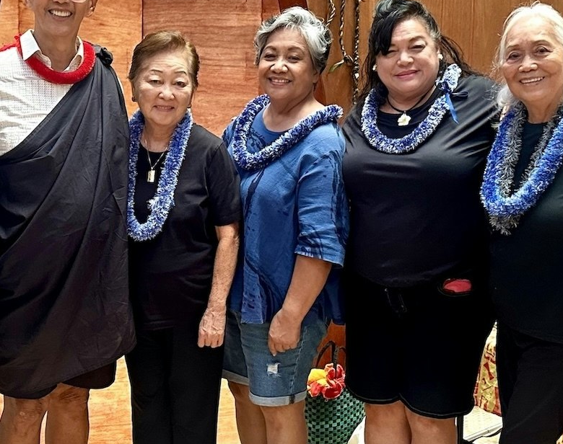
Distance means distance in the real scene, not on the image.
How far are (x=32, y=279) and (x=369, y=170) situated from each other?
893mm

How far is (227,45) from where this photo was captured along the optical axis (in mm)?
4892

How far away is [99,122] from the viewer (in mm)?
2028

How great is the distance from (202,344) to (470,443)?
1059 millimetres

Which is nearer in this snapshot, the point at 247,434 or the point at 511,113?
the point at 511,113

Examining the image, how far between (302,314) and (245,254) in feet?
0.74

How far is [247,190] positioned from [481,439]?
1.34 m

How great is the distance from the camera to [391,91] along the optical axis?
7.36 ft

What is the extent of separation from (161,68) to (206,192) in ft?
1.13

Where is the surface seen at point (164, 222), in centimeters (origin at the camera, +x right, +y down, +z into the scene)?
(-30, 0, 211)

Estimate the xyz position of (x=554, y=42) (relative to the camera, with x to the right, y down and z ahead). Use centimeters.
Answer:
(62, -41, 199)

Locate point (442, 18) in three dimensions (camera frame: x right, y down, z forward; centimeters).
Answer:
(63, -81, 338)

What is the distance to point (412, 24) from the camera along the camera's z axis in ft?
7.09

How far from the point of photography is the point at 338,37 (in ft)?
10.4

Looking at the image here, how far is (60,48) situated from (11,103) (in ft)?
0.61

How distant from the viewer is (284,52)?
2207 millimetres

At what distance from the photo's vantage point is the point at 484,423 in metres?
3.38

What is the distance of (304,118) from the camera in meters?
2.23

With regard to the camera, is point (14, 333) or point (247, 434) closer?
point (14, 333)

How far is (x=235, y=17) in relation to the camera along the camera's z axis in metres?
4.87
